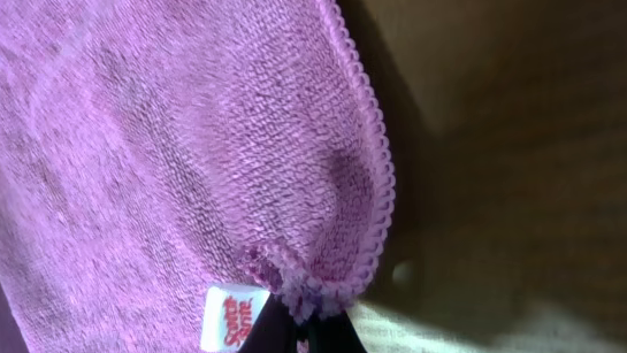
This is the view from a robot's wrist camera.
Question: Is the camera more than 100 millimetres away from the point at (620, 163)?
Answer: No

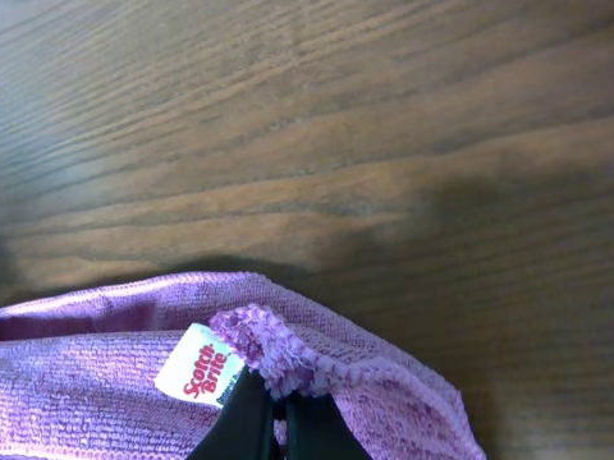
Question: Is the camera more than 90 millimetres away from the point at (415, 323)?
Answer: Yes

